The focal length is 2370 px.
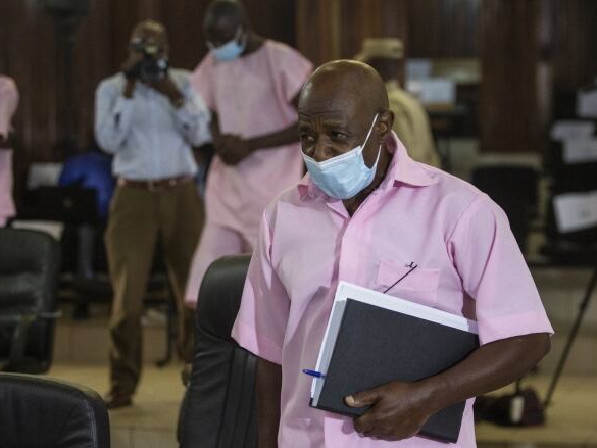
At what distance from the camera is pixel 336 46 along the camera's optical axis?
40.6 feet

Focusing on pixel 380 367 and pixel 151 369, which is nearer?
pixel 380 367

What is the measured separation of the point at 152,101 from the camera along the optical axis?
9601mm

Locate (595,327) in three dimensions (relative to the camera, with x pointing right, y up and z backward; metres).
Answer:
(1.48, -0.51, -11.82)

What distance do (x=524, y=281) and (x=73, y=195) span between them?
29.2 ft

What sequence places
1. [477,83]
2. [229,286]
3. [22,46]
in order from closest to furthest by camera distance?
[229,286]
[22,46]
[477,83]

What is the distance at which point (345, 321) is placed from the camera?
3.70 m

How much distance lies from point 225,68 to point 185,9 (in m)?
7.30

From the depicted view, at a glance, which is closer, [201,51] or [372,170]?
[372,170]

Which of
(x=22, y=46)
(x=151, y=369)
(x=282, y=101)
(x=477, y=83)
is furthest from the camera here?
(x=477, y=83)

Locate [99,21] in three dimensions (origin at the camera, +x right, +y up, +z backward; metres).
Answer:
(-1.32, 1.34, -15.77)

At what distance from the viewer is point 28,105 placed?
597 inches

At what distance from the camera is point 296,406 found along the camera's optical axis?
399 cm

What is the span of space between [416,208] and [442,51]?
21466mm

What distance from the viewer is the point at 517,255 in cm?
384

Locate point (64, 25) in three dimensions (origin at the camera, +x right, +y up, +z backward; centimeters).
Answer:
(-146, 124, -1477)

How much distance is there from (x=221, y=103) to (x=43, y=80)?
6400 mm

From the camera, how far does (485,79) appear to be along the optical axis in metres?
19.9

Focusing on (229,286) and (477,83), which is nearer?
(229,286)

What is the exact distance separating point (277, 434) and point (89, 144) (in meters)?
11.3

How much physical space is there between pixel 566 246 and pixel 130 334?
395cm

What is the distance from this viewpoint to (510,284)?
150 inches

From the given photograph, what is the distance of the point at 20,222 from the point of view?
12153mm
